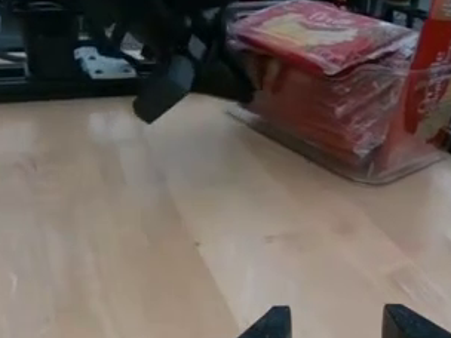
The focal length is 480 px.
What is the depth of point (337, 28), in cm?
41.7
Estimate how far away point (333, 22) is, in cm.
42.8
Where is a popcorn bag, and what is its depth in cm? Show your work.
Position in the image: (361, 82)
Edge pixels: (370, 18), (395, 178)
Span in pixels = √((395 − 370)² + (178 − 18)²) = 162 px
True span ≈ 14.1 cm
Depth = focal length × true span / span in pixels = 480 × 14.1 / 162 = 41.8 cm
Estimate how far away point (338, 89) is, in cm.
39.2
